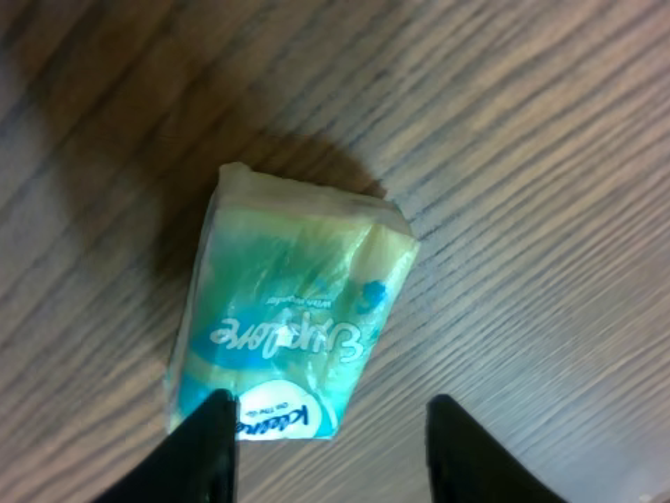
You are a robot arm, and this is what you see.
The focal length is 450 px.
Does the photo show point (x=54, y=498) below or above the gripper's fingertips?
below
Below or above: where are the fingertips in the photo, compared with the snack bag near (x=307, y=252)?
below
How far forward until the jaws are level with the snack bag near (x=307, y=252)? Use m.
0.021
